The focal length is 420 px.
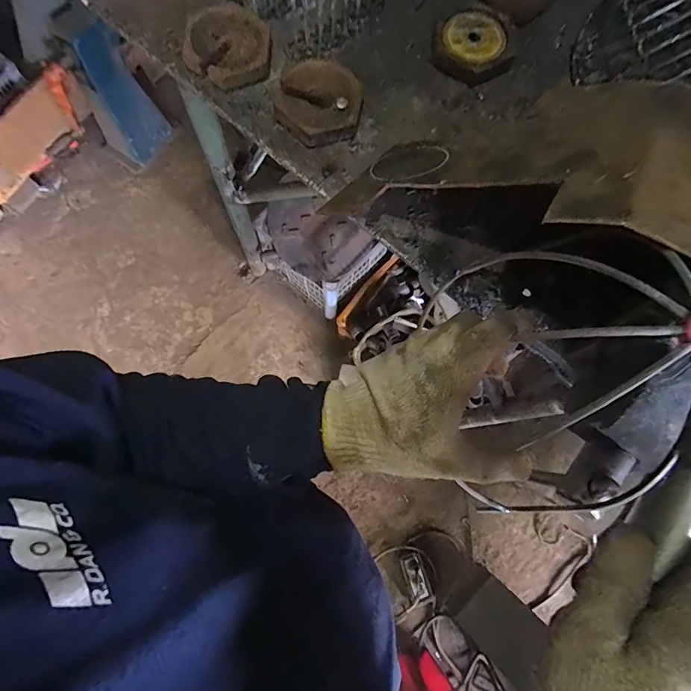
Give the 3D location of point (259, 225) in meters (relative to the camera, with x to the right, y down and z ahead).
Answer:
(-0.240, -0.334, 1.173)

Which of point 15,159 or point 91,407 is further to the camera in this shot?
point 15,159

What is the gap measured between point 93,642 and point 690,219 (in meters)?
0.404

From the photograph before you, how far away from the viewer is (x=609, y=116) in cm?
39.4

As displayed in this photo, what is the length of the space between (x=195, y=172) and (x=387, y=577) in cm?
145.1

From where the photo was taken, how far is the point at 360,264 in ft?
3.832

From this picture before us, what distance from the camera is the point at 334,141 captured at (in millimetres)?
505

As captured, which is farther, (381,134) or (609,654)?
(381,134)

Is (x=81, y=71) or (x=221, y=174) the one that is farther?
(x=81, y=71)

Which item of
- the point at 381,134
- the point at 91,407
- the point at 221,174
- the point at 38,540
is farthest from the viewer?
the point at 221,174

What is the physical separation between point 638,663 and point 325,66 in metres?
0.588

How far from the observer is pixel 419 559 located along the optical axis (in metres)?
1.178

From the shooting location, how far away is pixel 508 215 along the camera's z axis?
489 mm

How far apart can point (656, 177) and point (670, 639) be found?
0.971ft

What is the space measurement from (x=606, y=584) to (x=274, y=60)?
2.016ft

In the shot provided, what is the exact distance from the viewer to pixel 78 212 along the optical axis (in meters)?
1.435

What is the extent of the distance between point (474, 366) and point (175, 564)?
20.5 cm

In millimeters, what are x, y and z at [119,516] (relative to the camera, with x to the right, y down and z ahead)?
(-114, 87, 213)

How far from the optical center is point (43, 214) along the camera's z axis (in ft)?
4.846

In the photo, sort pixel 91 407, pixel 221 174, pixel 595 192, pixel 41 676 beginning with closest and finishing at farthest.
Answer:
pixel 41 676 < pixel 91 407 < pixel 595 192 < pixel 221 174

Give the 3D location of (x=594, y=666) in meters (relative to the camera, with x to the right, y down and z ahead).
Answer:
(0.110, 0.143, 0.187)

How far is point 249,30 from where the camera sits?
1.694 ft

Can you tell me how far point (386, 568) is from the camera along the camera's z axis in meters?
1.206
